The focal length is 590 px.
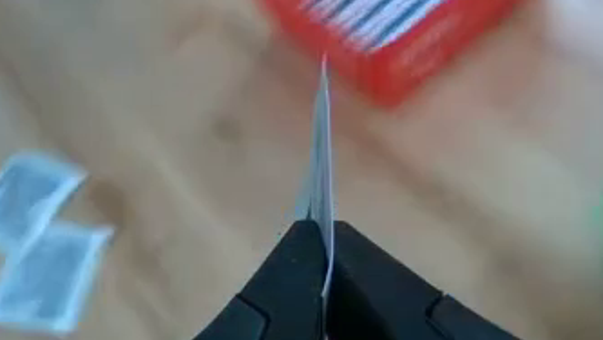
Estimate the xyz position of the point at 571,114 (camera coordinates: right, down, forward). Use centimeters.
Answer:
(11.8, -2.4, 26.4)

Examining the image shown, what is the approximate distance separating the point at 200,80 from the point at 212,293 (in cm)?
12.0

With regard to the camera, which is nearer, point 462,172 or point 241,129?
point 462,172

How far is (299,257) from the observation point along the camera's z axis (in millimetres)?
90

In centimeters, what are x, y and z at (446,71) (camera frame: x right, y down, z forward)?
(7.0, -4.8, 28.8)

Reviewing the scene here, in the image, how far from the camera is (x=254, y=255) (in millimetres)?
253

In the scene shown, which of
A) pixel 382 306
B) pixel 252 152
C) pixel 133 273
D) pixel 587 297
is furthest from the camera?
pixel 252 152

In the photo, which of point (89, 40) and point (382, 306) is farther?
point (89, 40)

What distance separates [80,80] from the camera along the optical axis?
0.33 metres

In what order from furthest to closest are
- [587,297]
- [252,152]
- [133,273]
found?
1. [252,152]
2. [133,273]
3. [587,297]

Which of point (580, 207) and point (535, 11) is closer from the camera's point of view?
point (580, 207)

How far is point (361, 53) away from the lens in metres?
0.24

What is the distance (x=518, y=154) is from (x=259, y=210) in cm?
11.5

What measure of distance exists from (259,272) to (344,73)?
0.674ft

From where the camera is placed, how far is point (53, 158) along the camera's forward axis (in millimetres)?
299

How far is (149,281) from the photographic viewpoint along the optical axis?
10.00 inches

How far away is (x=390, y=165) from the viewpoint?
0.27 m

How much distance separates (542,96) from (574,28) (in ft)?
0.15

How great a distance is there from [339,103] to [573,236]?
117 millimetres

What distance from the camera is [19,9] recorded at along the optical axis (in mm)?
371

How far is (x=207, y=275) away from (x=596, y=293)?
0.15m

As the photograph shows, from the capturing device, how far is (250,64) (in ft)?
1.02

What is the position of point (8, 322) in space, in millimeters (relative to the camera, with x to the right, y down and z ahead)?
(-128, 67, 254)
